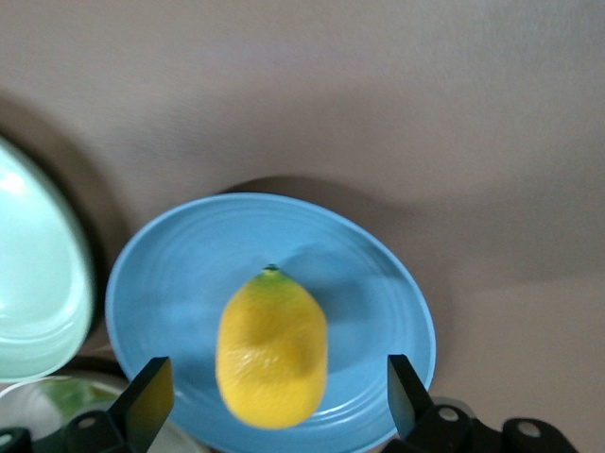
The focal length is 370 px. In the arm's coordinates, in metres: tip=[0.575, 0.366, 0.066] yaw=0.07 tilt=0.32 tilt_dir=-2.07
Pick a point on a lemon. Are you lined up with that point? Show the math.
Lemon: pixel (271, 348)
Where the gripper would land: (286, 342)
Gap right in the picture ~ -0.006 m
Gap up in the picture ~ -0.003 m
Picture right, in the arm's axes = (cos(yaw), sin(yaw)) = (cos(0.07), sin(0.07)) = (0.998, 0.070)
Picture up, in the arm's axes = (-sin(yaw), cos(yaw)) = (-0.070, 0.998)
Move = gap right * picture right + gap up * picture up = -0.006 * (0.998, 0.070) + (-0.003) * (-0.070, 0.998) = (-0.006, -0.003) m
Target = tip + move = (0.575, 0.366) + (-0.006, -0.003) = (0.569, 0.363) m
Length of the move = sqrt((-0.006)**2 + (-0.003)**2) = 0.007 m
Lined up (within 0.02 m)? 0.007 < 0.02, so yes
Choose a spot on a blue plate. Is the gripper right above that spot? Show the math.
Blue plate: pixel (180, 271)
Where the gripper would land: (286, 342)
Gap right in the picture ~ -0.077 m
Gap up in the picture ~ 0.007 m
Picture right, in the arm's axes = (cos(yaw), sin(yaw)) = (cos(0.07), sin(0.07)) = (0.998, 0.070)
Picture up, in the arm's axes = (-sin(yaw), cos(yaw)) = (-0.070, 0.998)
Move = gap right * picture right + gap up * picture up = -0.077 * (0.998, 0.070) + 0.007 * (-0.070, 0.998) = (-0.077, 0.002) m
Target = tip + move = (0.575, 0.366) + (-0.077, 0.002) = (0.498, 0.368) m
Length of the move = sqrt((-0.077)**2 + 0.002**2) = 0.077 m
Lined up (within 0.02 m)? 0.077 >= 0.02, so no
